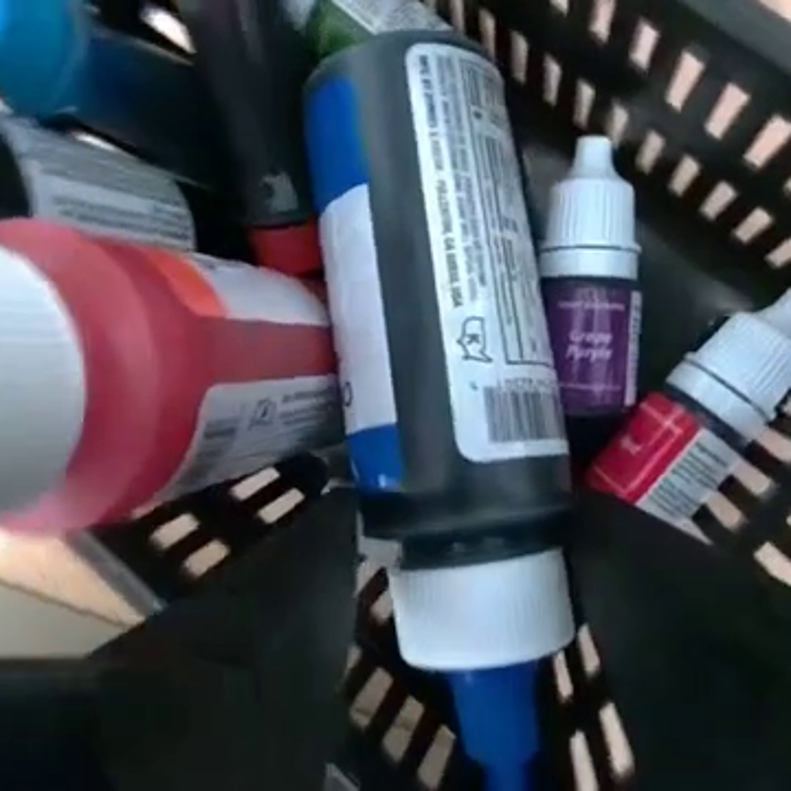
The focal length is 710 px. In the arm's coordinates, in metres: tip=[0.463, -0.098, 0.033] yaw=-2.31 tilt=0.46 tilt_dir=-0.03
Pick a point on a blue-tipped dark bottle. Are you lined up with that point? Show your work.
Blue-tipped dark bottle: pixel (440, 374)
Going straight down, the gripper lands at: (471, 525)
Error right in the picture ≈ -0.002 m
Error up in the picture ≈ 0.023 m
Picture right, in the arm's axes = (cos(yaw), sin(yaw)) = (cos(-2.31), sin(-2.31)) = (-0.674, -0.739)
Picture up, in the arm's axes = (-sin(yaw), cos(yaw)) = (0.739, -0.674)
Move = error right × picture right + error up × picture up = -0.002 × (-0.674, -0.739) + 0.023 × (0.739, -0.674) = (0.018, -0.014) m
Goal = tip + move = (0.463, -0.098) + (0.018, -0.014) = (0.481, -0.112) m
Distance to move = √(0.018² + (-0.014)²) = 0.023 m
Lined up (within 0.02 m)? 0.023 ≥ 0.02, so no
